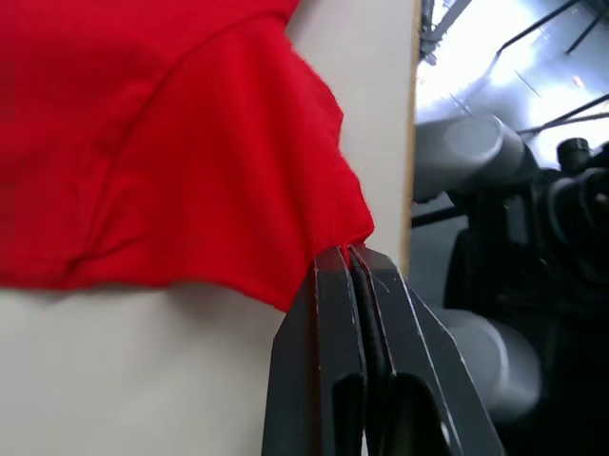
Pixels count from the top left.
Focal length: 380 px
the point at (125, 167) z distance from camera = 6.0 in.
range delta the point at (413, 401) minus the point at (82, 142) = -3.8 in.
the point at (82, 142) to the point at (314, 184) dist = 4.2 in.
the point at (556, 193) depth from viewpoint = 12.8 in.
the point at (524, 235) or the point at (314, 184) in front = The point at (314, 184).
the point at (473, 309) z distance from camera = 14.9 in.
